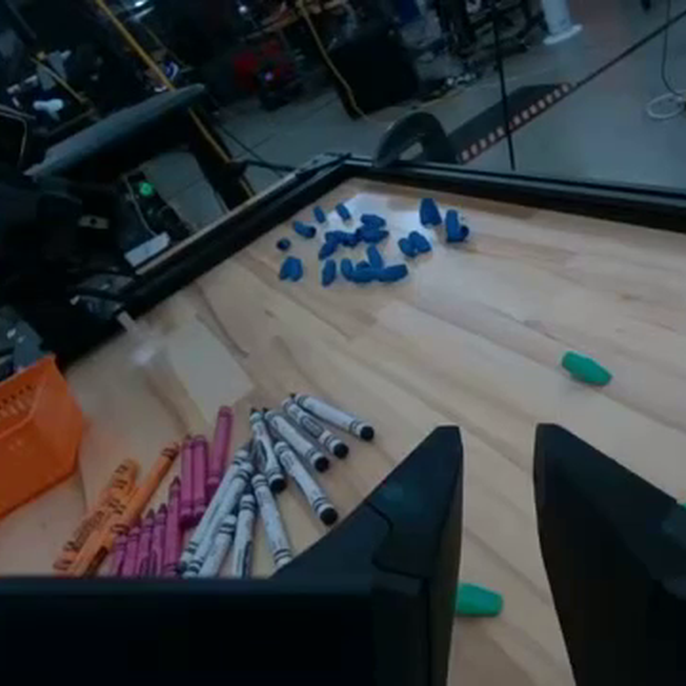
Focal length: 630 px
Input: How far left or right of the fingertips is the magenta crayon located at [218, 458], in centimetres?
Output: 14.9 centimetres to the left.
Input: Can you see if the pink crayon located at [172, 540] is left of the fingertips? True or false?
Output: True.
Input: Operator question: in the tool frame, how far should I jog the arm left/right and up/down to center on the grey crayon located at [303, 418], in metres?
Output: 0.092 metres to the left, 0.118 metres down.
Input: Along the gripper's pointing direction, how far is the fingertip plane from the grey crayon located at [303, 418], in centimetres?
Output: 24.2 centimetres.
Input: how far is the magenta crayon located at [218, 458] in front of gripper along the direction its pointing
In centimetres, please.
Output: 24.3 centimetres.
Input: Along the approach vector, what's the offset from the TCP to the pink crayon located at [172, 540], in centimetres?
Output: 18.4 centimetres.
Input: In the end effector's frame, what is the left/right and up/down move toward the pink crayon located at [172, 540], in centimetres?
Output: 15.6 centimetres to the left, 16.3 centimetres down.
